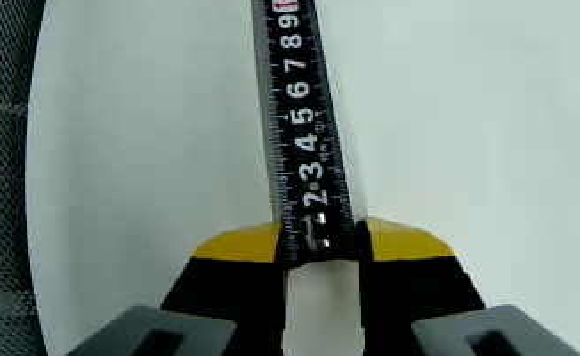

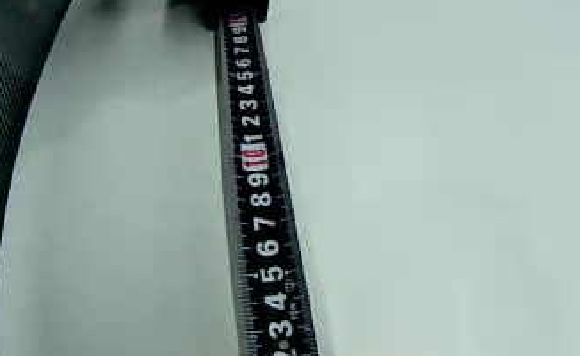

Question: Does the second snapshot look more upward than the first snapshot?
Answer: Yes.

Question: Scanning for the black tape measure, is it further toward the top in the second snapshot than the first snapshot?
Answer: No.

